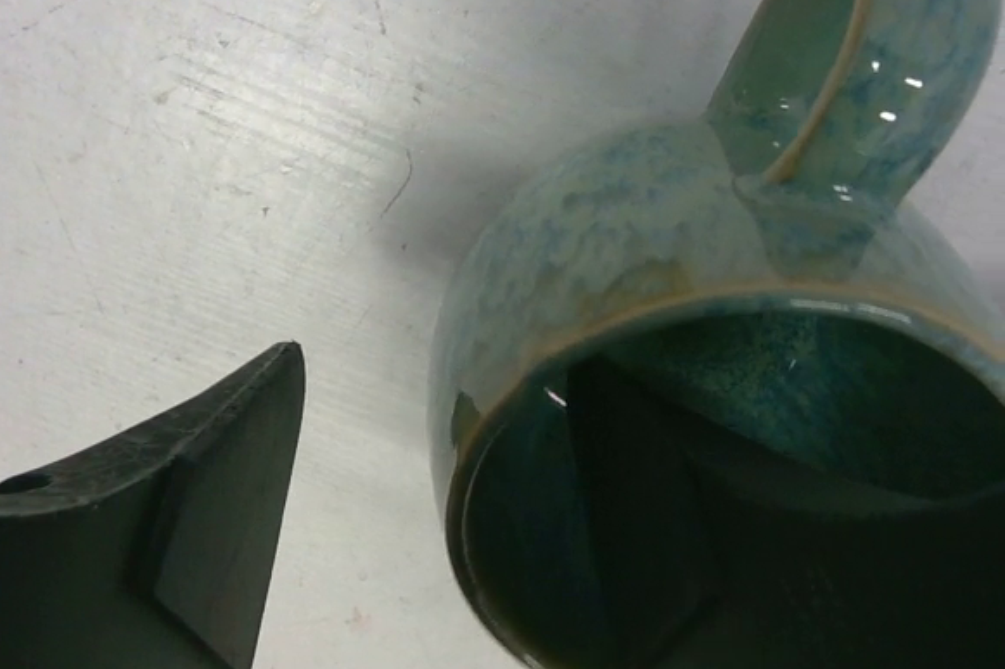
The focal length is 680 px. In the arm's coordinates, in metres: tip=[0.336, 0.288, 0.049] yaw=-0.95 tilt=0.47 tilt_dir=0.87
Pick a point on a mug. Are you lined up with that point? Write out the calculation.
Mug: at (737, 253)
Going straight down, the gripper lands at: (454, 284)
Error right in the picture ~ 0.047 m
Error up in the picture ~ 0.043 m
Picture right, in the arm's axes = (cos(yaw), sin(yaw)) = (cos(-0.95), sin(-0.95)) = (0.582, -0.813)
Picture up, in the arm's axes = (-sin(yaw), cos(yaw)) = (0.813, 0.582)
Move = error right * picture right + error up * picture up = 0.047 * (0.582, -0.813) + 0.043 * (0.813, 0.582) = (0.062, -0.013) m
Goal = tip + move = (0.336, 0.288) + (0.062, -0.013) = (0.398, 0.275) m
Length of the move = sqrt(0.062**2 + (-0.013)**2) = 0.063 m
Lined up (within 0.02 m)? 0.063 >= 0.02, so no
